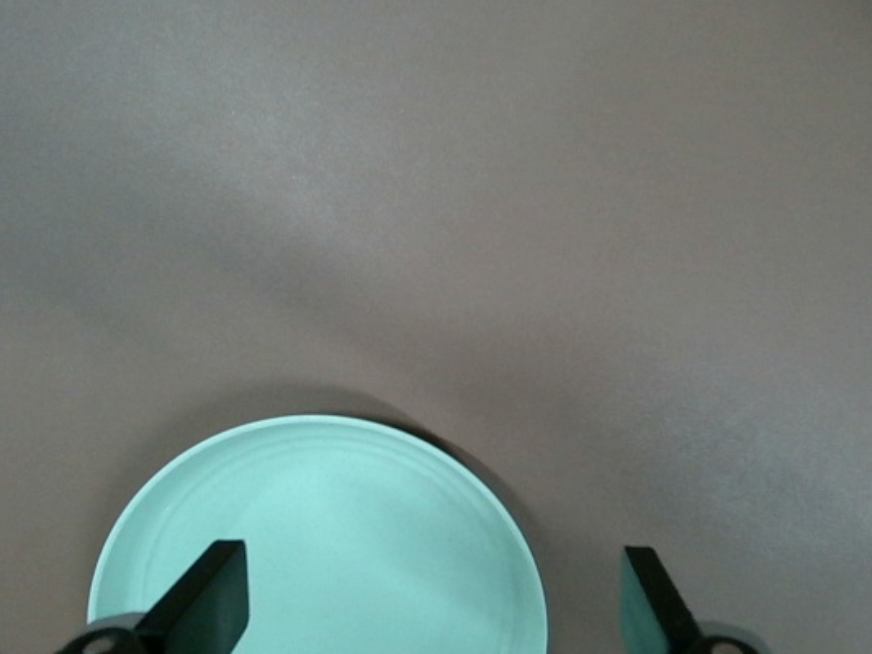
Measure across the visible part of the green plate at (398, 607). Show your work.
Actual size ~ 18.9 cm
Edge pixels: (97, 568), (535, 568)
Size in pixels = 535 - 97 = 438 px
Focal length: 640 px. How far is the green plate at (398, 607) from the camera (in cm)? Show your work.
Distance from the camera = focal length * actual size / size in pixels = 640 * 18.9 / 438 = 27.6 cm
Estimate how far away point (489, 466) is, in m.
0.299
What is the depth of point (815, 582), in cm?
31.2
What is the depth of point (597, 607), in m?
0.309
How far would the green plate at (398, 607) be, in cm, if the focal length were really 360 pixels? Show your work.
Distance from the camera = focal length * actual size / size in pixels = 360 * 18.9 / 438 = 15.5 cm
